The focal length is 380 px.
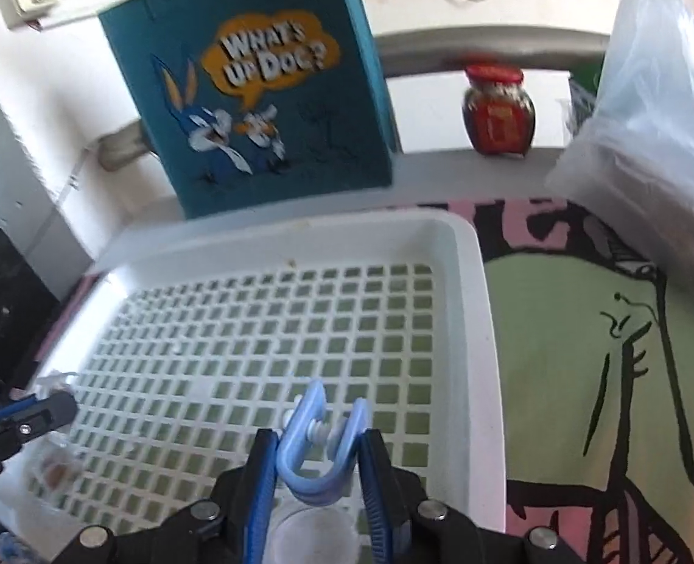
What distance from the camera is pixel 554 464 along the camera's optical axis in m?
0.134

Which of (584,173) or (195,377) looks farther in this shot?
(584,173)

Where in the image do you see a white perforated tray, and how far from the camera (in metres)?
(469, 309), 0.170 metres

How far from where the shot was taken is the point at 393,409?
164mm

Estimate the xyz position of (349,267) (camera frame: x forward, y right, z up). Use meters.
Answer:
(0.253, 0.002, 0.010)

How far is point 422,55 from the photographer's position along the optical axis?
369 millimetres

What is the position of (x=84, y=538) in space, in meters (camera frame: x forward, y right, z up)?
(0.049, -0.054, -0.051)

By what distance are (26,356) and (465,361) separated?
436 mm

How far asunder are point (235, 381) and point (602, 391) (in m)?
0.200

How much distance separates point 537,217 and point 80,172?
0.567 m

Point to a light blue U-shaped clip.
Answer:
(318, 488)

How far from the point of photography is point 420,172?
37.9cm

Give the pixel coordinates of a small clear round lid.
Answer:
(314, 545)

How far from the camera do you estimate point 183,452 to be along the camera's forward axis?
167mm

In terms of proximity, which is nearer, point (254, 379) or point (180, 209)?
point (254, 379)

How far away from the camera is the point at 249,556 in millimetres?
58

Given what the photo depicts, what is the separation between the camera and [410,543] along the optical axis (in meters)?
0.064

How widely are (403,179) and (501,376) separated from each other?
24.9cm

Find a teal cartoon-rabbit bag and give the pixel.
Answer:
(257, 84)

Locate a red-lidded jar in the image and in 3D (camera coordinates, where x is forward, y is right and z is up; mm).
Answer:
(498, 109), at (341, 158, 185)

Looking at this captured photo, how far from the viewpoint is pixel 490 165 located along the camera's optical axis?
366 millimetres

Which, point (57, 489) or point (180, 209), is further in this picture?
point (180, 209)
